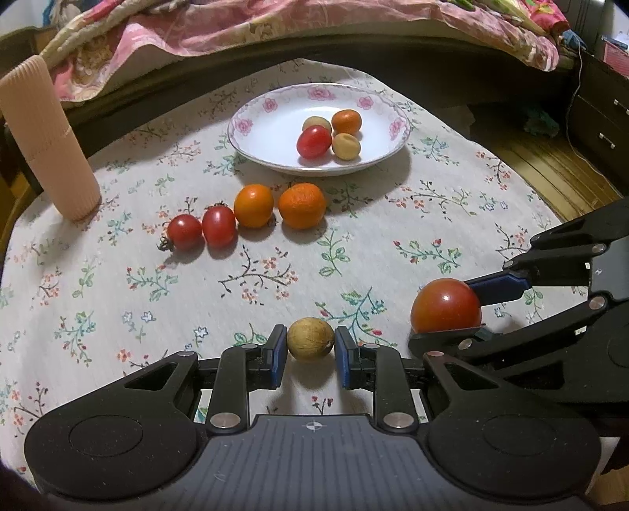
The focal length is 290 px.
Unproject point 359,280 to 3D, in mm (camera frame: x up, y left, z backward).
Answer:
(-10, -33, -209)

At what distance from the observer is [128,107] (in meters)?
0.292

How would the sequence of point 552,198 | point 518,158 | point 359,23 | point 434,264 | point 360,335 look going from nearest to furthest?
point 360,335
point 434,264
point 359,23
point 552,198
point 518,158

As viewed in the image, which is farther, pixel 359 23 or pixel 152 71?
pixel 359 23

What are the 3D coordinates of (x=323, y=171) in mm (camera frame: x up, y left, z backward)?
(75, -8, -225)

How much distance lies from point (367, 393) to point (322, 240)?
0.120 meters

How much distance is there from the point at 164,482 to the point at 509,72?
1020mm

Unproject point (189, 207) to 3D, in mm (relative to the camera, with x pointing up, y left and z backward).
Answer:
(54, 115, -252)

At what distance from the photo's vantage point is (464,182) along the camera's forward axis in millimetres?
264

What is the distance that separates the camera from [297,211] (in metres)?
0.217

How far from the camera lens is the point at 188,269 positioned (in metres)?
0.216

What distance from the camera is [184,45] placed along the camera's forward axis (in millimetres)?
268

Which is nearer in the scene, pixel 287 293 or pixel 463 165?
pixel 287 293

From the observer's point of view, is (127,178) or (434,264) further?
(127,178)

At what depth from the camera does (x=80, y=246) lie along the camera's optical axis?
230mm

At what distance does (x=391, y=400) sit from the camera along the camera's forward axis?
68 mm

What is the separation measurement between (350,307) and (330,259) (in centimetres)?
4.1

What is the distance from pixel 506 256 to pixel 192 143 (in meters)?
0.362

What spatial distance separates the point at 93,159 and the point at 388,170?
38.4 centimetres

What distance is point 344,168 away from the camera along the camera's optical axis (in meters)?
0.224

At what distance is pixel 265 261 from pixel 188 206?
0.101 m

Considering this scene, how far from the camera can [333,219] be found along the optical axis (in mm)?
242

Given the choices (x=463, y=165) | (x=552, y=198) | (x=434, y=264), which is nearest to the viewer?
(x=434, y=264)
